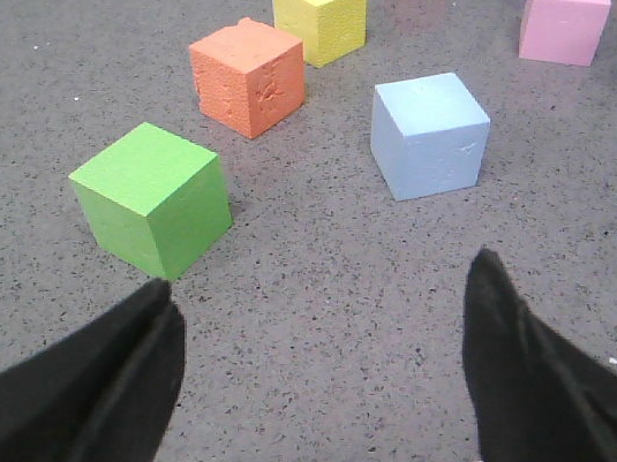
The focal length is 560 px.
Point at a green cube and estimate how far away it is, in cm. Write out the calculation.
Position in the image: (151, 192)
Edge pixels: (116, 141), (198, 256)
Size in pixels = √((198 − 116)² + (256 − 141)²) = 141 px
True size ≈ 8.5 cm
Depth = focal length × true size / size in pixels = 560 × 8.5 / 141 = 33.8 cm
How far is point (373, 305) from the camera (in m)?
0.33
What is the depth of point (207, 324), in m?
0.32
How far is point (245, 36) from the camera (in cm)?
43.0
